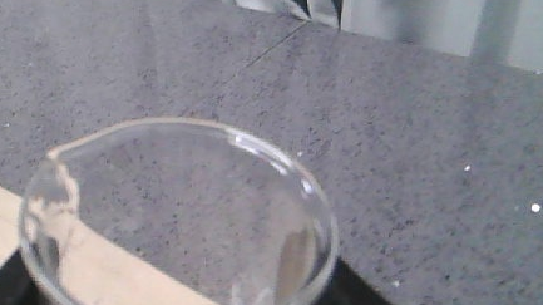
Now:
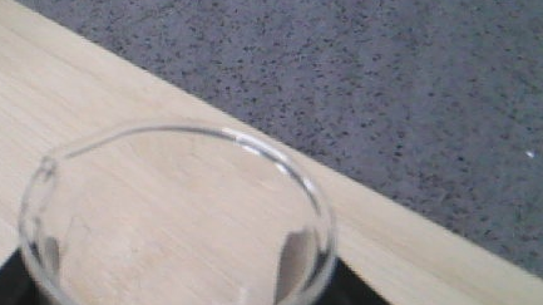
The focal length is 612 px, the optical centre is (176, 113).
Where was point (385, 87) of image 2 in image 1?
hidden
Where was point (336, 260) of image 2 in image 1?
on the gripper
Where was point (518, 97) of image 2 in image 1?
[386, 234]
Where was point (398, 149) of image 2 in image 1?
hidden
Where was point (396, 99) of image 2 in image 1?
hidden
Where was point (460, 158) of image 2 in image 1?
hidden
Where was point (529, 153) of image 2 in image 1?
[394, 284]
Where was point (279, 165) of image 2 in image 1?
moved
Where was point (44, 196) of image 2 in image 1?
moved
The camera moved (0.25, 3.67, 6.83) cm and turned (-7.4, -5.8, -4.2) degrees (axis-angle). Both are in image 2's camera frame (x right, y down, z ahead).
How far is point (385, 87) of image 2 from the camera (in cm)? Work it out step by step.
In image 1: hidden, so can't triangulate
Depth ≈ 25.1 cm
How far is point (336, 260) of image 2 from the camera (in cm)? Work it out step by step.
In image 1: it moves with the camera, so can't triangulate
Depth ≈ 10.2 cm
